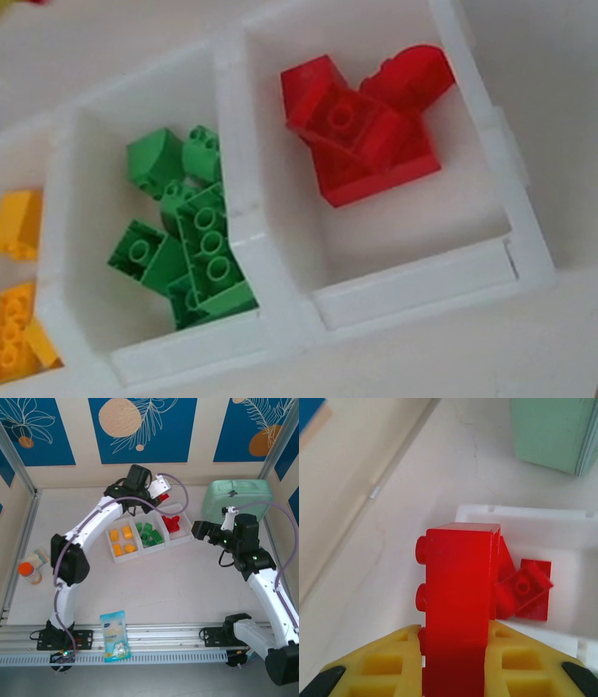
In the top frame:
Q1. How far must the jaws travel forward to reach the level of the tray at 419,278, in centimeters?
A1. Roughly 17.5 cm.

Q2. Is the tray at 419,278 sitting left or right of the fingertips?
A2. Right.

